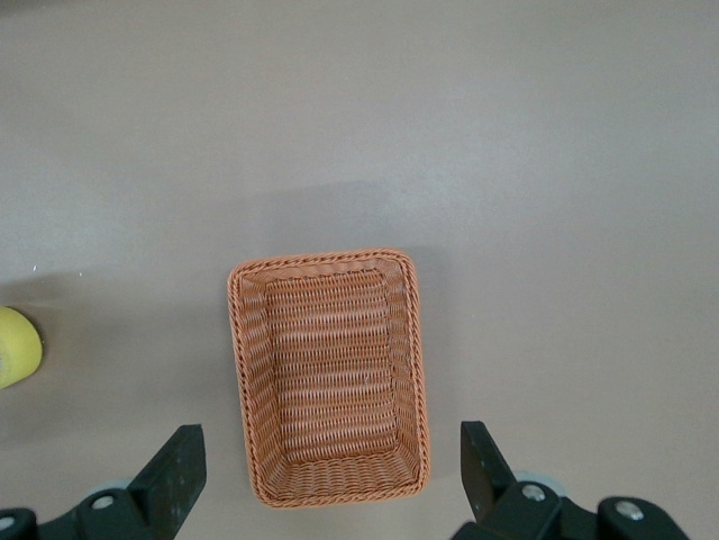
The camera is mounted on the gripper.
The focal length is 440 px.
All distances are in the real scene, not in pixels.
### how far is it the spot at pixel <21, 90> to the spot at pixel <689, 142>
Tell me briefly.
That's roughly 92.4 cm.

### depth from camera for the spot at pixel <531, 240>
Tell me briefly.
It's roughly 60.8 cm from the lens.

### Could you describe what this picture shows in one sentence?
An empty brown woven basket sits on a plain grey surface, with a rounded yellow object partly visible at the left edge and dark gripper fingers at the bottom.

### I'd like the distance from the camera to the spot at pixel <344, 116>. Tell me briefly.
59.5 cm from the camera.

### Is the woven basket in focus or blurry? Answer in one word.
Focused

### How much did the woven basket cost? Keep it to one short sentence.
I can't tell the basket's price from a photo.

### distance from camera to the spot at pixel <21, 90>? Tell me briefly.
59.6 cm from the camera.

